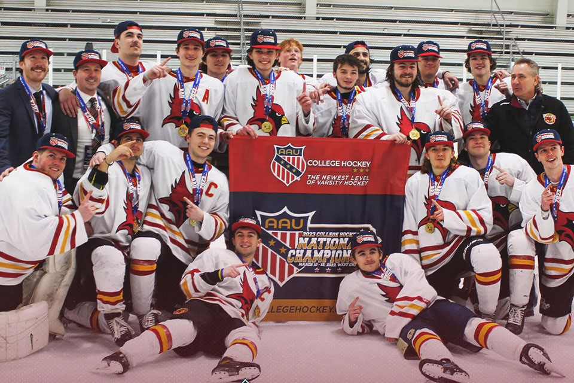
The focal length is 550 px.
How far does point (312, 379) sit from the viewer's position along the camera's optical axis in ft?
8.86

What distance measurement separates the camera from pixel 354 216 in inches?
144

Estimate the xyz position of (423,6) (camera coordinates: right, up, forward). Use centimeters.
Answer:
(308, 416, 1237)

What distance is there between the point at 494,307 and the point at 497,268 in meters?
0.26

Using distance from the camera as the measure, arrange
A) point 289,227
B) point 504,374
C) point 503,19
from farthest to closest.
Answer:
1. point 503,19
2. point 289,227
3. point 504,374

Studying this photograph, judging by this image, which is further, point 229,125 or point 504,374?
point 229,125

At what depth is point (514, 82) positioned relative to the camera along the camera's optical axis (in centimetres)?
417

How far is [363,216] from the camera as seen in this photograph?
367 cm

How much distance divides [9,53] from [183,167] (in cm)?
981

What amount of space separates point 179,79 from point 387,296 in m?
2.09

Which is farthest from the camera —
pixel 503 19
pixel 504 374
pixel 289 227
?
pixel 503 19

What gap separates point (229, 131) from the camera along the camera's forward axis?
382 cm

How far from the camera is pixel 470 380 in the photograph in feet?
8.86

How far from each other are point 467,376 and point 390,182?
4.63ft

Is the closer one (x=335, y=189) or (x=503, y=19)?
(x=335, y=189)

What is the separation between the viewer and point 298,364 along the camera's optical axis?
2850 millimetres

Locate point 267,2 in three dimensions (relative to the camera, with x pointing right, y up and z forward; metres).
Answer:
(-0.43, 4.18, 12.16)

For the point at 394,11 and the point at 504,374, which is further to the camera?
the point at 394,11

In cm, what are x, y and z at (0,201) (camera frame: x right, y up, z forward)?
(-155, -5, 296)

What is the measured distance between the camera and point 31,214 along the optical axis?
2934 millimetres

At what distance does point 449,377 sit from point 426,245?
1088 millimetres

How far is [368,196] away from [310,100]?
82 centimetres

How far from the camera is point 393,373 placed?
9.14 ft
